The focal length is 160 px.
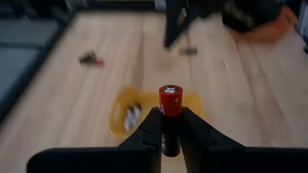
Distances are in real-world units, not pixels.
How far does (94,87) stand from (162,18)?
334mm

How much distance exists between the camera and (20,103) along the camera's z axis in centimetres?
34.8

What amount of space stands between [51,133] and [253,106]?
419 mm

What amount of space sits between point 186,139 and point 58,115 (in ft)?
1.09

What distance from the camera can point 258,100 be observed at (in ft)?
1.10

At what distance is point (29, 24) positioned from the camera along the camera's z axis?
2.02 meters

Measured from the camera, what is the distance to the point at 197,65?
0.40 m

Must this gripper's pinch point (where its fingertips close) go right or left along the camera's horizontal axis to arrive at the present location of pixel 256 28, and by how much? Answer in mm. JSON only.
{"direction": "right", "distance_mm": 114}

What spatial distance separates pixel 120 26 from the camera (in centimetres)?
51.4

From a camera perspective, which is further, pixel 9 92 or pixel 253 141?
pixel 9 92

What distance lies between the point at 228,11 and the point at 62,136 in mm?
348

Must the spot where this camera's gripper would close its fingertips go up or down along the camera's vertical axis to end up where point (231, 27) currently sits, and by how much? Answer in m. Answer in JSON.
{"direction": "up", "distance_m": 0.105}

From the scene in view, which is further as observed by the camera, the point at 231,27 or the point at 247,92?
the point at 247,92

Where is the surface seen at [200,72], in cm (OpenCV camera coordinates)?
(11.2, -3.9, 38.8)

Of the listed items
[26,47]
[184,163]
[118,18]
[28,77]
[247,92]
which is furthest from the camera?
[26,47]

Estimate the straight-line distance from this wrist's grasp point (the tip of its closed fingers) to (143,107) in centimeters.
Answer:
22.4

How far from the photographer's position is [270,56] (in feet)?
1.36

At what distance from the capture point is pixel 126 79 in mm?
381

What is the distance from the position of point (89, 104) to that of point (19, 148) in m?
0.14

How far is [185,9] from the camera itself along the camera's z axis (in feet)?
0.58

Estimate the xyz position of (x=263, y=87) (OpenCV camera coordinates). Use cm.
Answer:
(24.9, -0.2, 35.7)

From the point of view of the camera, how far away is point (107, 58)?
426 millimetres

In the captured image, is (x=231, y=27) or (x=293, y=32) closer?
(x=231, y=27)

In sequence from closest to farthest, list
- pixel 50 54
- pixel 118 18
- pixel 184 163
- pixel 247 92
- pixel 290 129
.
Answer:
pixel 184 163 < pixel 290 129 < pixel 247 92 < pixel 50 54 < pixel 118 18

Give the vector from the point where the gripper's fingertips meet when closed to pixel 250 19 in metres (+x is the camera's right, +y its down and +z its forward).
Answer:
(0.104, -0.101, 0.074)

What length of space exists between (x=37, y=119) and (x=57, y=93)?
0.07 metres

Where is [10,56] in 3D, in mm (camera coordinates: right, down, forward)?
(-1563, -342, 1671)
